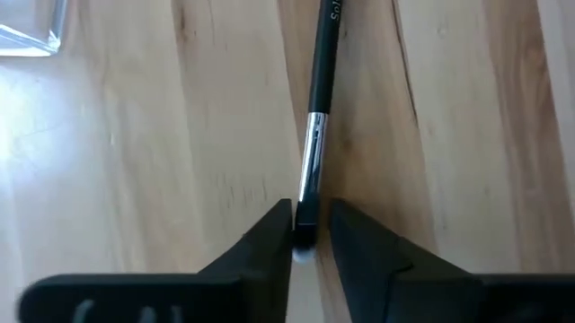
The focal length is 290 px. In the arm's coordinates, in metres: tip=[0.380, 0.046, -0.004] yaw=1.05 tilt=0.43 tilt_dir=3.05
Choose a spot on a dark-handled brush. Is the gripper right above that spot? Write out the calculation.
Dark-handled brush: at (314, 135)
Where the gripper would land: (316, 215)
Offset right in the picture ~ 0.002 m
Offset up in the picture ~ 0.027 m
Picture right, in the arm's axes = (cos(yaw), sin(yaw)) = (cos(1.05), sin(1.05)) = (0.498, 0.867)
Picture up, in the arm's axes = (-sin(yaw), cos(yaw)) = (-0.867, 0.498)
Move = offset right * picture right + offset up * picture up = 0.002 * (0.498, 0.867) + 0.027 * (-0.867, 0.498) = (-0.022, 0.015) m
Target = tip + move = (0.380, 0.046) + (-0.022, 0.015) = (0.358, 0.061) m
Distance to move = sqrt((-0.022)**2 + 0.015**2) = 0.027 m
Lined up (within 0.02 m)? 0.027 >= 0.02, so no
